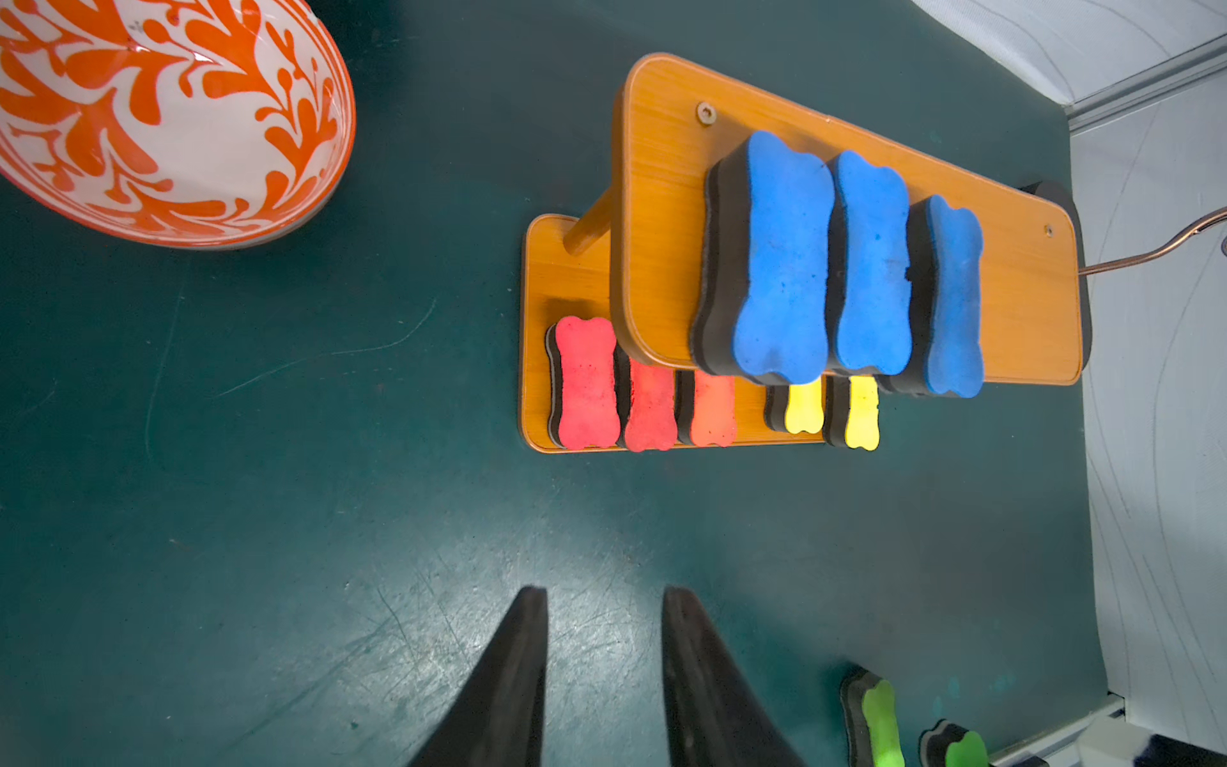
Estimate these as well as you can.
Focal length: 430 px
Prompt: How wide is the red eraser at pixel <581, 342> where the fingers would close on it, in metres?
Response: 0.036 metres

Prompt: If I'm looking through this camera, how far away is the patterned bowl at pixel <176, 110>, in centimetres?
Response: 18.6 centimetres

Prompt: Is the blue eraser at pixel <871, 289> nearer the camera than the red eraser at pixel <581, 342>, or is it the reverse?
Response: the blue eraser

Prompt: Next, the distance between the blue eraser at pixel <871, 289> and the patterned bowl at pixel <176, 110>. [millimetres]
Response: 289 millimetres

